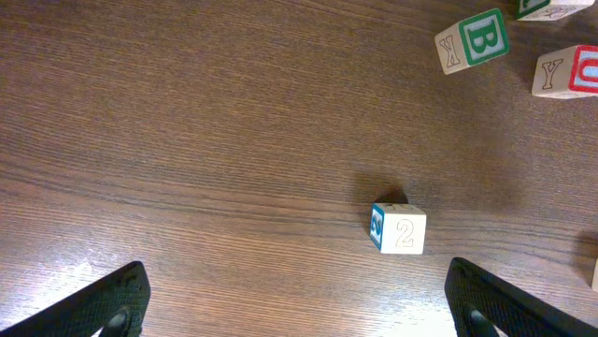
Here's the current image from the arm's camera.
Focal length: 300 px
Checking: how far is the point at (274, 291) from the pale cube @ (399, 229)? Tell me briefly.
About 0.111 meters apart.
Determine whether the point at (29, 299) is located at a distance greater than 0.1 meters from the camera.
Yes
What's the distance between the point at (29, 299) and the point at (68, 251)? Answer in a sentence.
The distance is about 0.050 meters.
is the point at (274, 291) closer than 0.5 meters to the camera
Yes
More than 0.1 meters between the camera and the point at (210, 277)?
Yes
the depth at the pale cube @ (399, 229)? Tell me briefly.
Close to 0.212 meters.
